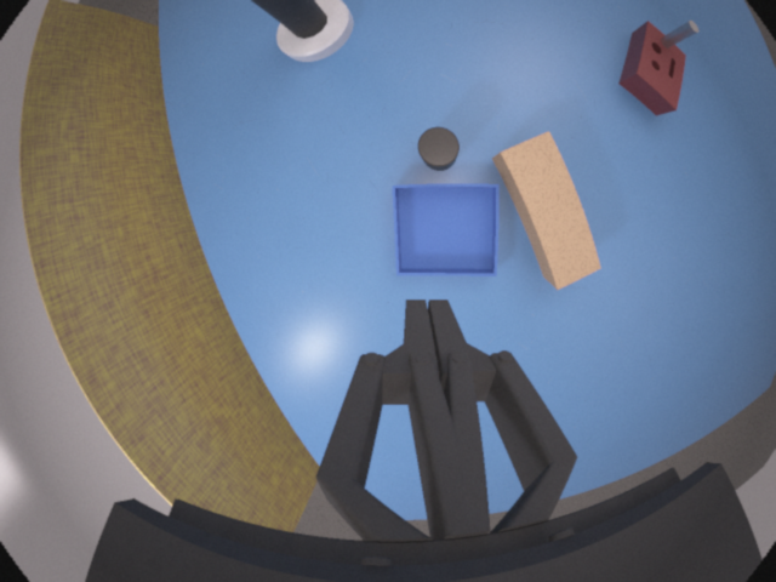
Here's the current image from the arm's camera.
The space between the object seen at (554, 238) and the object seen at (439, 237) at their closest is 10 millimeters.
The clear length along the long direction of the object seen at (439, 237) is 96 millimeters.
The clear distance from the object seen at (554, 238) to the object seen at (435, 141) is 35 millimeters.
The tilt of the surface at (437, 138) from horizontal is 0 deg.
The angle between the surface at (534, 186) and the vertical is 90 deg.
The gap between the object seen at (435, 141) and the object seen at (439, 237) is 14 millimeters.
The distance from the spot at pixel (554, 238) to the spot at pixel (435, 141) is 134 millimeters.
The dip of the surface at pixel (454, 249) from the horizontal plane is 0 deg.
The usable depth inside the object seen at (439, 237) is 18 millimeters.
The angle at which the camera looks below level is 68 deg.
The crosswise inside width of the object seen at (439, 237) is 85 millimeters.
